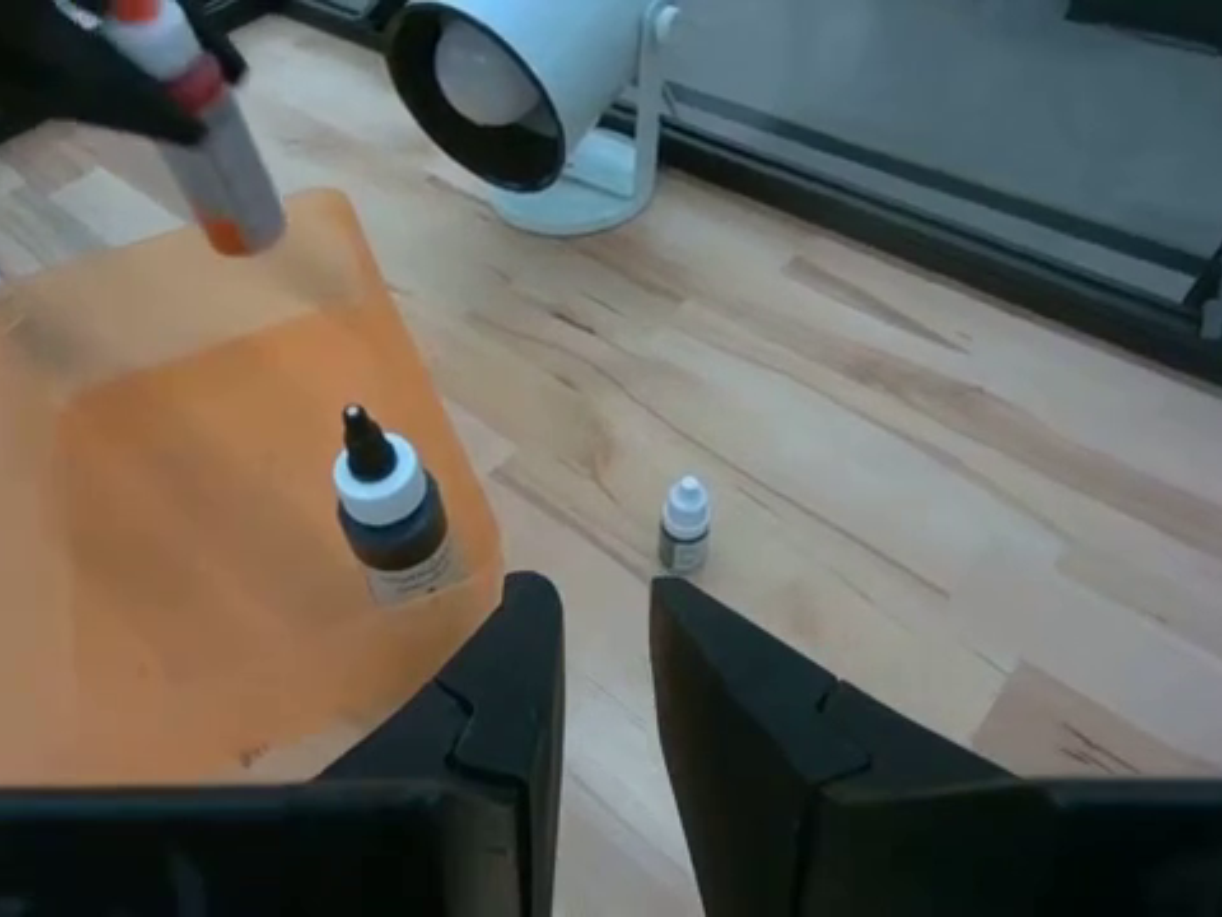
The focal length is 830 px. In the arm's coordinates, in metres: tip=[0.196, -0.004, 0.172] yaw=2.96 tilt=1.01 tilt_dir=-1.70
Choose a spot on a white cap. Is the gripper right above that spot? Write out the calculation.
White cap: at (380, 500)
Going straight down, the gripper lands at: (604, 895)
Gap right in the picture ≈ -0.064 m
Gap up in the picture ≈ 0.096 m
Picture right, in the arm's axes = (cos(yaw), sin(yaw)) = (cos(2.96), sin(2.96)) = (-0.984, 0.181)
Picture up, in the arm's axes = (-sin(yaw), cos(yaw)) = (-0.181, -0.984)
Move = gap right × picture right + gap up × picture up = -0.064 × (-0.984, 0.181) + 0.096 × (-0.181, -0.984) = (0.046, -0.106) m
New position = tip + move = (0.196, -0.004) + (0.046, -0.106) = (0.242, -0.110) m
Distance to move = √(0.046² + (-0.106)²) = 0.116 m
Lined up (within 0.02 m)? 0.116 ≥ 0.02, so no
